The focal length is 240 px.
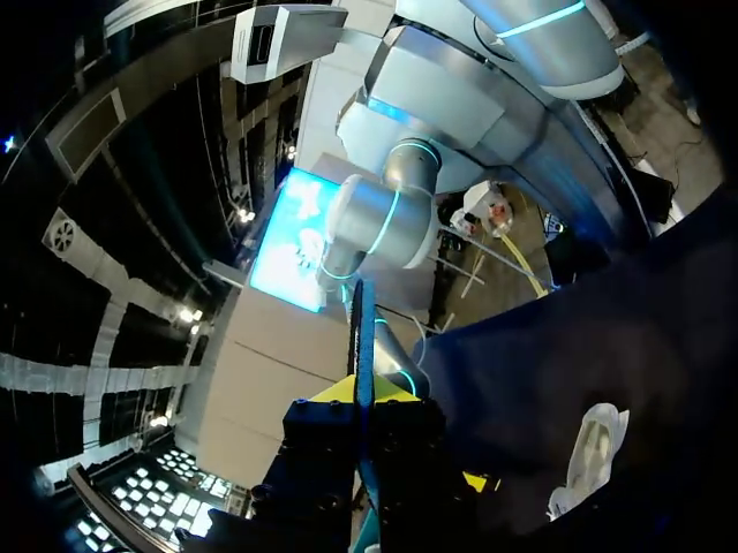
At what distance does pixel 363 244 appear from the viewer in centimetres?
39.2

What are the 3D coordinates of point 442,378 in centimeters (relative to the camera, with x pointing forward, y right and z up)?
(80.3, 27.2, -34.7)

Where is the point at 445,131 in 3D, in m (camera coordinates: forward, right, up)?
(0.375, 0.147, 0.280)

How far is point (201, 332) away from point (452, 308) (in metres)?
7.909

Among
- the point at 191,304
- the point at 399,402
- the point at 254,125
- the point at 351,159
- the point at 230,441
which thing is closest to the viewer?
the point at 399,402

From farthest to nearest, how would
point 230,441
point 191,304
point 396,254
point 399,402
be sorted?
point 191,304 > point 230,441 > point 396,254 > point 399,402

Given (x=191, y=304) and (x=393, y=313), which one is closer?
(x=393, y=313)

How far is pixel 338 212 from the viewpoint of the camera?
36.4 centimetres

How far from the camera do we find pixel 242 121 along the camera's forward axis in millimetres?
4845

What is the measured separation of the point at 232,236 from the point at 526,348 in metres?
8.196

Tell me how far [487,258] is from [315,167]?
2051mm

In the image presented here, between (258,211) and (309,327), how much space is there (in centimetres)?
679.2

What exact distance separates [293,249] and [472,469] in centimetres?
175.3

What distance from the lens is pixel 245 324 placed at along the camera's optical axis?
6.290ft

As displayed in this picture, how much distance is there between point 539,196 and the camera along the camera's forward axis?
2.007ft

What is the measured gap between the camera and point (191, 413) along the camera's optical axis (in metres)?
5.928

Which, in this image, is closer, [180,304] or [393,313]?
[393,313]

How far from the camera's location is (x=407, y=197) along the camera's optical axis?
0.386 metres

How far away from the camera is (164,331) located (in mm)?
5082

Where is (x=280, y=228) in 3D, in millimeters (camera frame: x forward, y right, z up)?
(1735, -650, 405)

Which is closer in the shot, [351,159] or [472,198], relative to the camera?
[351,159]

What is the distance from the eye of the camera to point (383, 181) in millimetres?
472

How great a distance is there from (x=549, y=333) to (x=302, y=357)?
191.4 centimetres
